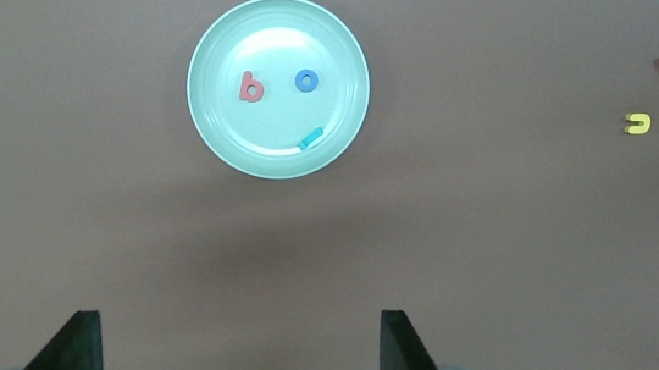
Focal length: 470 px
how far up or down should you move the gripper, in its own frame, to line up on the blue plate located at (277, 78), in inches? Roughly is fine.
Roughly 4 inches up.
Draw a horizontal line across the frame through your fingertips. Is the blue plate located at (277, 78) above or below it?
In the frame, the blue plate located at (277, 78) is above the fingertips.
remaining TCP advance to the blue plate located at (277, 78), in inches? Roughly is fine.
About 15 inches along the axis.
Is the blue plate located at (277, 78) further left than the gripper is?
No
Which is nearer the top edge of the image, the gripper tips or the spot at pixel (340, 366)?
The gripper tips are nearer the top of the image than the spot at pixel (340, 366).
